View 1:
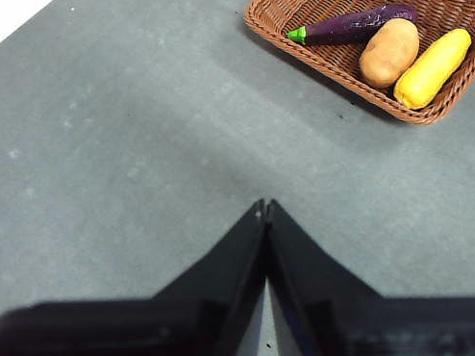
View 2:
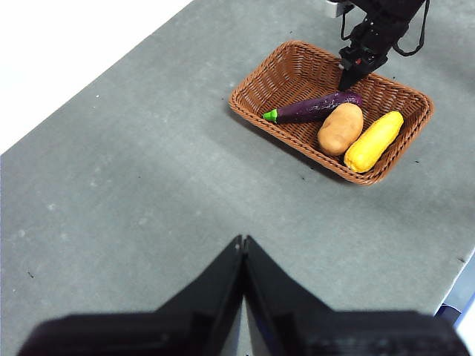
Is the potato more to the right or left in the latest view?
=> right
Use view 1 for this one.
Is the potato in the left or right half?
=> right
